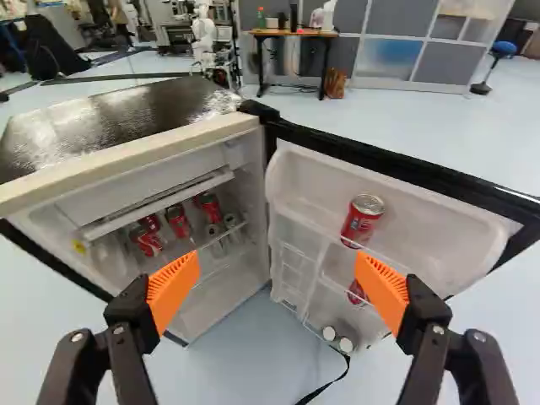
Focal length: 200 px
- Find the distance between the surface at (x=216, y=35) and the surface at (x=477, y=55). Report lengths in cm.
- Looks like 347.6 cm.
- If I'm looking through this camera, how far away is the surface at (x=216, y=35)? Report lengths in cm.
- It's roughly 224.1 cm from the lens.
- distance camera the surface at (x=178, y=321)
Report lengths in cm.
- It's about 76.0 cm away.
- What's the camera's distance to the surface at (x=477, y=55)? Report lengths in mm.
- Somewhere near 2632 mm.
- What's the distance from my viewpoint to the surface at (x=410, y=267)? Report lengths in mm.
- Close to 370 mm.
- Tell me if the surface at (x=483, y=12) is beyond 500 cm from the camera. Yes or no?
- No.
